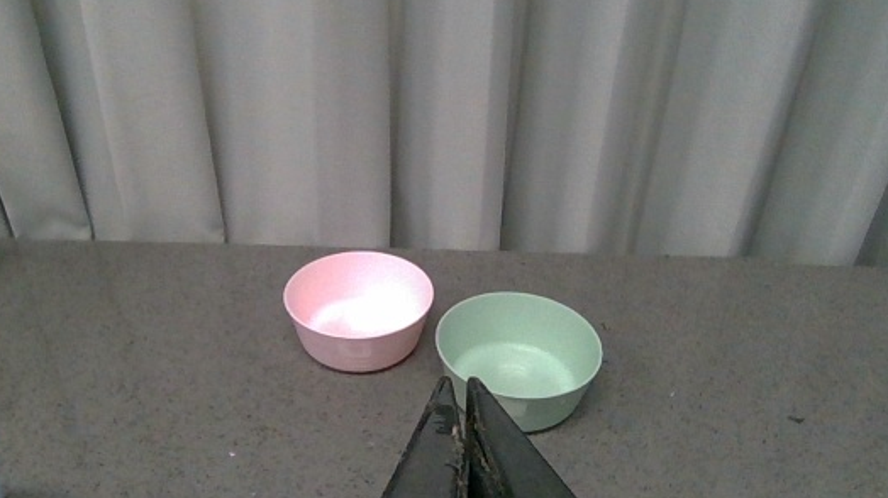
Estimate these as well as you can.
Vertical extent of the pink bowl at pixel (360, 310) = 2 inches
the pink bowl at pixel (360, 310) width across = 4 inches
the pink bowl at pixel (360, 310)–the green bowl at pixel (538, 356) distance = 6 inches
